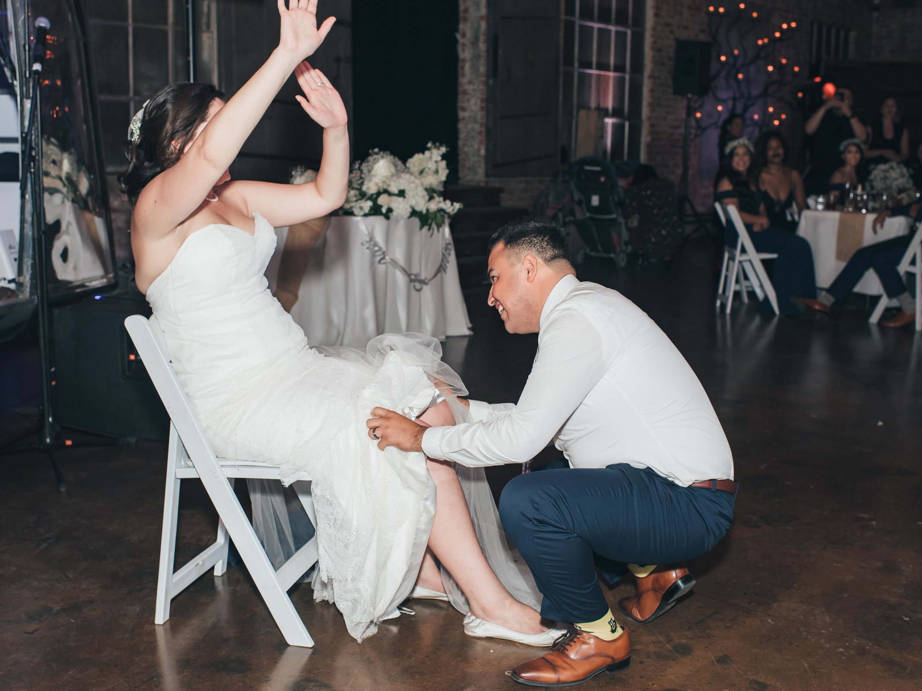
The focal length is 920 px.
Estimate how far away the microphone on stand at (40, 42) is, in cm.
334.8
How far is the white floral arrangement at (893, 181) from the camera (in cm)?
718.0
